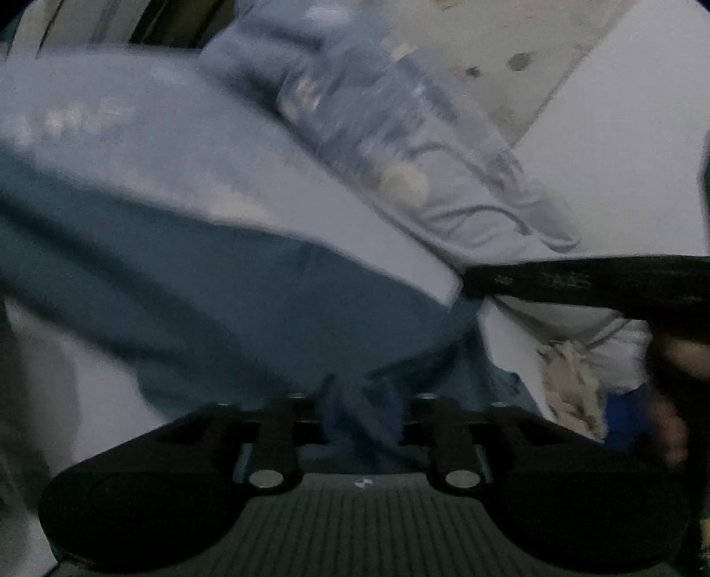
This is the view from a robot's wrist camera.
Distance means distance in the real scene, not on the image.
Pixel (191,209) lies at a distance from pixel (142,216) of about 5.3 cm.
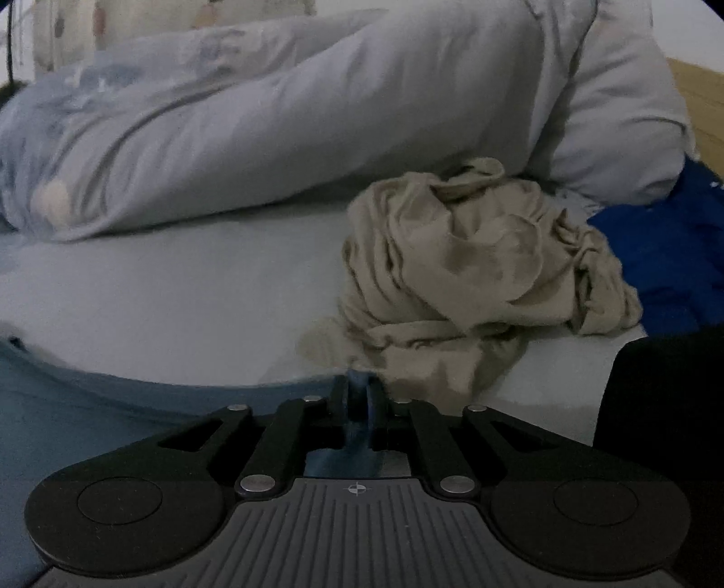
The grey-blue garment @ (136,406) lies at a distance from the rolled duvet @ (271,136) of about 24.1 cm.
